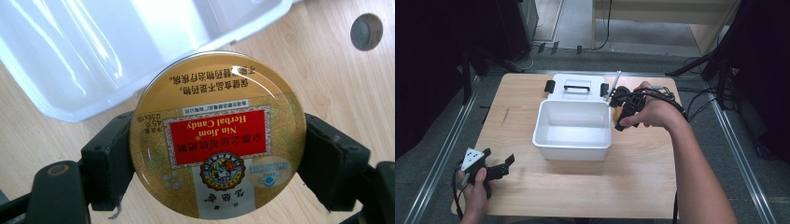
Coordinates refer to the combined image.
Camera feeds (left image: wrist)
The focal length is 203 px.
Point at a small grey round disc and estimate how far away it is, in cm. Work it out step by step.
Pixel: (366, 31)
Edge pixels: (366, 13), (366, 50)
Size in pixels = 50 − 13 = 37 px
True size ≈ 4.9 cm
Distance from the camera = focal length × true size ÷ size in pixels = 203 × 4.9 ÷ 37 = 26.9 cm
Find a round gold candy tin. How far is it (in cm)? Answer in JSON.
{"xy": [217, 135], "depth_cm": 7.5}
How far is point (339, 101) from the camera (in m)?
0.286
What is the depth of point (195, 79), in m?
0.070
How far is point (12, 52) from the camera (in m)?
0.221
